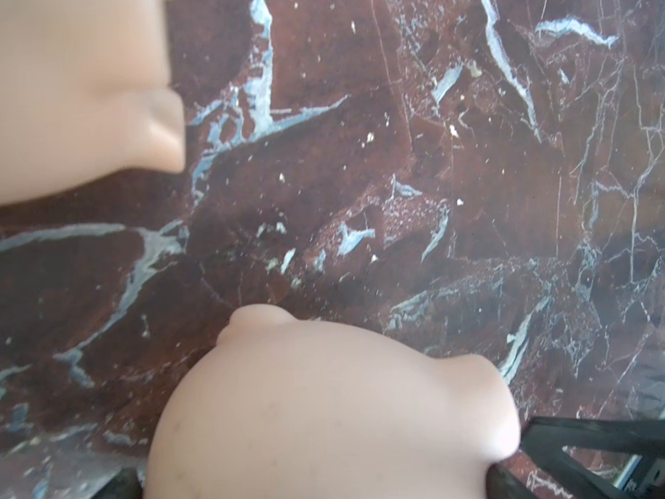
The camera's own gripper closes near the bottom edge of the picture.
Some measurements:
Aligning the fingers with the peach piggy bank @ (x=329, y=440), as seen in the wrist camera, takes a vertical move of 2.5 cm up.
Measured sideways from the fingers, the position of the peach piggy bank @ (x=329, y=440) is 0.4 cm right.
